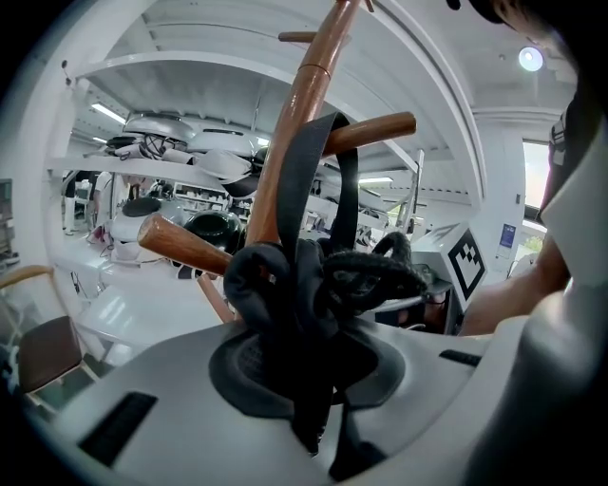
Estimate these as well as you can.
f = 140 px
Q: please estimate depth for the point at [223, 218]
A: approximately 0.714 m
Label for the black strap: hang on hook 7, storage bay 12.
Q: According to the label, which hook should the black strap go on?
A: The black strap should go on hook 7.
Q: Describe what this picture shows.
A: A wide-angle view of a bright white room shows a brown wooden stand with black straps hanging from it, with shelves of equipment and a chair behind it.
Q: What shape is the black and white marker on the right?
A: Square, seen at an angle
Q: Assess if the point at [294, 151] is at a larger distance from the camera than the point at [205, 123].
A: no
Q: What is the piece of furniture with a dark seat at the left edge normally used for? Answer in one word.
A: Sitting
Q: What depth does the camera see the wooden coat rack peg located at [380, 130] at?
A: approximately 0.073 m
